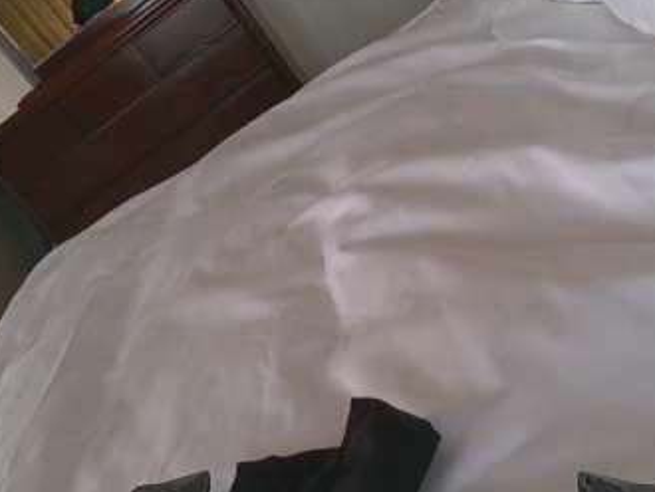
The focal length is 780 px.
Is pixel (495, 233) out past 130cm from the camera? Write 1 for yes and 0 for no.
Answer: 0
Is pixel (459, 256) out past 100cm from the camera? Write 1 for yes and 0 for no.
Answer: 0
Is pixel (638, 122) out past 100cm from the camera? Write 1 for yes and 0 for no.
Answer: 0
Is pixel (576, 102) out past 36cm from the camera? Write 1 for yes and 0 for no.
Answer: 1
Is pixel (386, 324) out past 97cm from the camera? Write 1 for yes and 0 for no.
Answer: 0
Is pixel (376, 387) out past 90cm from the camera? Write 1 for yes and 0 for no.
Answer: 0
